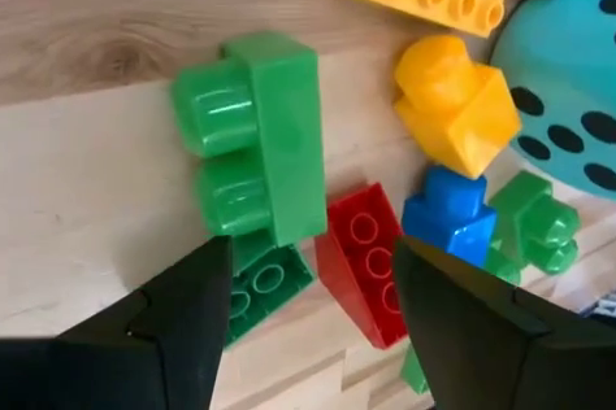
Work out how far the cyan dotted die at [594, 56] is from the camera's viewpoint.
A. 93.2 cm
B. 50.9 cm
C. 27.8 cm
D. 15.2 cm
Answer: D
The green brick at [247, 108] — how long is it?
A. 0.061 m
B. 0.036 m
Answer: A
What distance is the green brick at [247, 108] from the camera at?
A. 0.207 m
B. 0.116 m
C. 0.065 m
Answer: B
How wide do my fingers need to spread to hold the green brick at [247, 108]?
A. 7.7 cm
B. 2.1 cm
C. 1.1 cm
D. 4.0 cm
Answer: D
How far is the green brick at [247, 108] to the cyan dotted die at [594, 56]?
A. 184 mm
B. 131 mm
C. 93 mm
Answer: B
